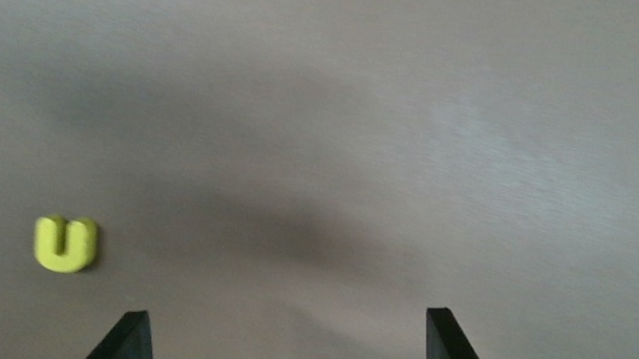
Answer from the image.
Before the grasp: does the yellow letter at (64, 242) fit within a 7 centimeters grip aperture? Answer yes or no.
Yes.
